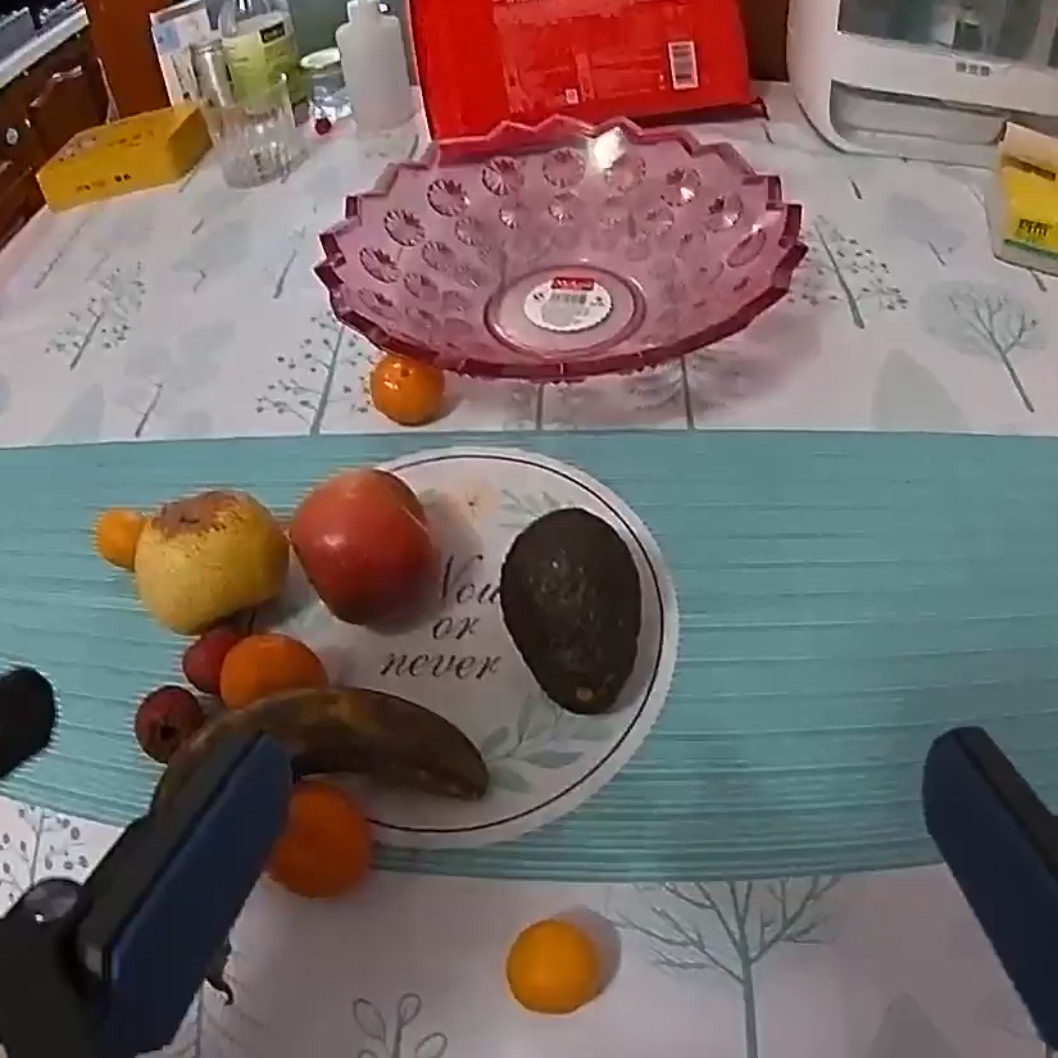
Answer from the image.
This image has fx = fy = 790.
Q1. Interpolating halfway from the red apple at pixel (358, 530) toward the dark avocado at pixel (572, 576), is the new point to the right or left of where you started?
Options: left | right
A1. right

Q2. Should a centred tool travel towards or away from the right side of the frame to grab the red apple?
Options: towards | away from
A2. away from

